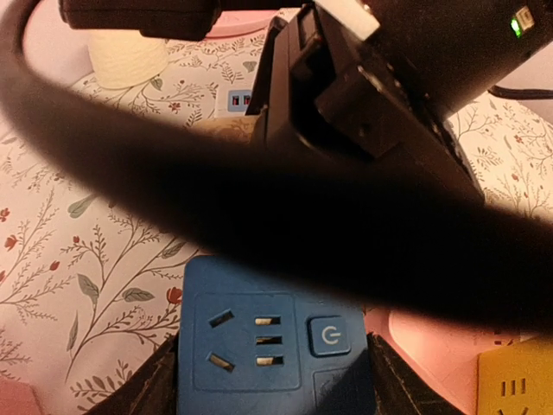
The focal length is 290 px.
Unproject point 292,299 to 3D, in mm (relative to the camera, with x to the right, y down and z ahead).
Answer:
(6, 29, 87)

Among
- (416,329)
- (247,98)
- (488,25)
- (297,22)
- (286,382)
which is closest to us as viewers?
(488,25)

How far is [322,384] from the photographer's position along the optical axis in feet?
0.235

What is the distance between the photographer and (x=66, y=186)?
0.224 m

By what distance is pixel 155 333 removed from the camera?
0.530ft

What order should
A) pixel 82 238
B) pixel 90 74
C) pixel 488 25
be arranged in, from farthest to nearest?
pixel 90 74 → pixel 82 238 → pixel 488 25

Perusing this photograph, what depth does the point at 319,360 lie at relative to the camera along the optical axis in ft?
0.249

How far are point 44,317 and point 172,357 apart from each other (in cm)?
16.1

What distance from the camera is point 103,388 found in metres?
0.136

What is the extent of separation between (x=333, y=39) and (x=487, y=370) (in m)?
0.168

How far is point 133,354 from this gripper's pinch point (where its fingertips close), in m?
0.113

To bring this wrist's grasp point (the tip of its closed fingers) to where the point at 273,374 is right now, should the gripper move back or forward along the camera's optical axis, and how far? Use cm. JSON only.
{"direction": "back", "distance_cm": 2.1}

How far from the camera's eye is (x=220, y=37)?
0.399 m

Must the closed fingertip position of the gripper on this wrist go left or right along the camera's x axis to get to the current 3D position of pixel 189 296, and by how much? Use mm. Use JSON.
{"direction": "left", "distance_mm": 26}

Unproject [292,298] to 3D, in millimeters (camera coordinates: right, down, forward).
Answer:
(6, 29, 87)

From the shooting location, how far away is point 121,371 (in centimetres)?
14.4

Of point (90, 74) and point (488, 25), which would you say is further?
point (90, 74)

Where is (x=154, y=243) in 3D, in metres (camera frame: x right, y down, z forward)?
(-0.086, 0.029, 0.198)

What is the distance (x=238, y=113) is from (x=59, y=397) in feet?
0.839

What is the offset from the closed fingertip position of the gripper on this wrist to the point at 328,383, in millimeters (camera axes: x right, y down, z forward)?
(15, -1, -22)

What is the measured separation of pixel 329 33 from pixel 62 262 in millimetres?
228

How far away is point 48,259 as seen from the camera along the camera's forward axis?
182mm

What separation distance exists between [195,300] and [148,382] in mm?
29

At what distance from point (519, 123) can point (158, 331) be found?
0.524 m

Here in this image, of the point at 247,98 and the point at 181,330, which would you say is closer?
the point at 181,330

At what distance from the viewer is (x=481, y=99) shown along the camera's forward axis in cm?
35.4
